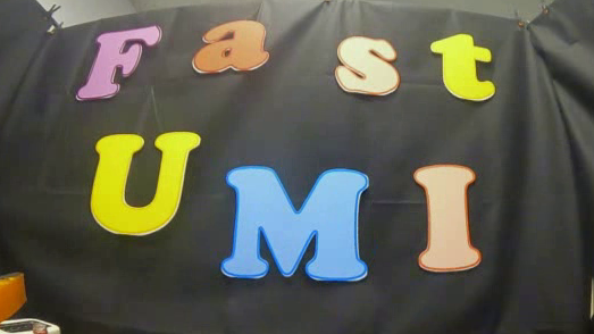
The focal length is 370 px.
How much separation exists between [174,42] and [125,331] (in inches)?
39.50

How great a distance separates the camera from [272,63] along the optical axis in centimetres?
105.6

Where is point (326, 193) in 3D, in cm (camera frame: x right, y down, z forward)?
(7.1, 7.3, 87.5)

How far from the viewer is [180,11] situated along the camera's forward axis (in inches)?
47.04

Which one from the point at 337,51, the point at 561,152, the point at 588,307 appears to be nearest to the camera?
the point at 588,307

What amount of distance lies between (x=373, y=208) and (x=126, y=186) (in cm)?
65.4

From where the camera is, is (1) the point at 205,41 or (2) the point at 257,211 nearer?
(2) the point at 257,211

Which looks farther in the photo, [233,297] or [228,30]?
[228,30]

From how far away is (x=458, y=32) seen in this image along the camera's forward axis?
1081 millimetres

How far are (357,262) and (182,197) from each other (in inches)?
18.74

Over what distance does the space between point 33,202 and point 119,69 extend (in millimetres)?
552

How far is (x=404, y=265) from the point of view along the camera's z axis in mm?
790

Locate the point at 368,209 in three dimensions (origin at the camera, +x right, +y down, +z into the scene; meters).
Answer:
(0.171, 0.114, 0.853)

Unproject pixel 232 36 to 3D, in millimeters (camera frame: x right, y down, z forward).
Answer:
(-214, -486, 1116)

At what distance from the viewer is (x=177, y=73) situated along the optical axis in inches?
41.76

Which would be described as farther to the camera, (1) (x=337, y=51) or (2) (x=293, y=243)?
(1) (x=337, y=51)

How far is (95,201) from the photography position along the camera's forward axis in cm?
89.5

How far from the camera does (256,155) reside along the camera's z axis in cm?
93.2

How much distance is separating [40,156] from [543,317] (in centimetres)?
149.5

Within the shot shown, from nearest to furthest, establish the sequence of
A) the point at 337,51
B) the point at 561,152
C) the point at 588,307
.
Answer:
1. the point at 588,307
2. the point at 561,152
3. the point at 337,51

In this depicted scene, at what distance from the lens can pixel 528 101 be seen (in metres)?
0.920

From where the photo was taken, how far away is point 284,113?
0.978m

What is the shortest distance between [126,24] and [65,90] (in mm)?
368
